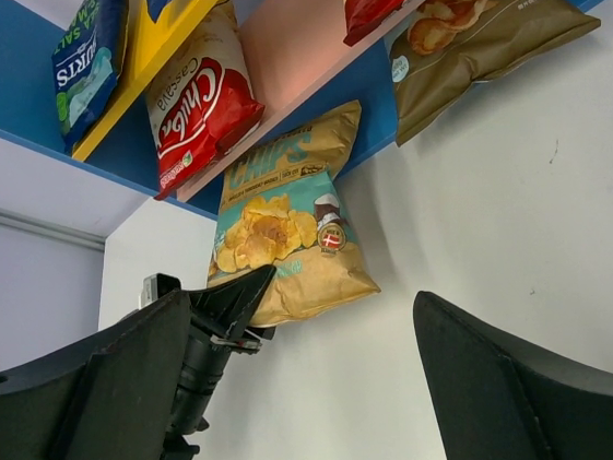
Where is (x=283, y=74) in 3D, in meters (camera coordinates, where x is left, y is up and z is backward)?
(0.025, 0.169, -0.471)

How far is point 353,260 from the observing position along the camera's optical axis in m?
0.406

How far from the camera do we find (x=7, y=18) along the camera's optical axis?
49.3cm

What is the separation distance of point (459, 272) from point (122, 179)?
1.295 feet

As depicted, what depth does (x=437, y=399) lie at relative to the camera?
0.123 meters

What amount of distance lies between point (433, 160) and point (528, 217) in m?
0.127

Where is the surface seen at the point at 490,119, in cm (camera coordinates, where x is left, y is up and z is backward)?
(-19.1, 11.5, -44.7)

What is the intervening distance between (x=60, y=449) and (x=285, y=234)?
1.215 feet

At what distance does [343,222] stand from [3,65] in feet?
1.318

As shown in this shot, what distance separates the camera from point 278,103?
18.19 inches

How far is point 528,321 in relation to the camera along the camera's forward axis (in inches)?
14.32

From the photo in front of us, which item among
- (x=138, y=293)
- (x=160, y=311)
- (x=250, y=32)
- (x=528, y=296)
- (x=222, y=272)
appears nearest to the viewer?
(x=160, y=311)

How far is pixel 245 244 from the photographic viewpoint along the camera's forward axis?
461mm

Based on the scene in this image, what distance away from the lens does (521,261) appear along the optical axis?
0.383 m

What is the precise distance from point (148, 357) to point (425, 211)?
1.312 feet

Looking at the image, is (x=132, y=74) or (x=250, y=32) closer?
(x=132, y=74)

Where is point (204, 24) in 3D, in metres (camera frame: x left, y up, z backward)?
(0.114, 0.231, -0.485)

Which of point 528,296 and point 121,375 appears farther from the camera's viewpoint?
point 528,296

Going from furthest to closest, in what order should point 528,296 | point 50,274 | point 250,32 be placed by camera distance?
point 50,274 > point 250,32 > point 528,296

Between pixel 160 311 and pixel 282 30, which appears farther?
pixel 282 30

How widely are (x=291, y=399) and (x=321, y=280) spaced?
7.67 inches

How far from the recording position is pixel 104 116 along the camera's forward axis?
42.8 cm

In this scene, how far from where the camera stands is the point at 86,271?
1038 mm
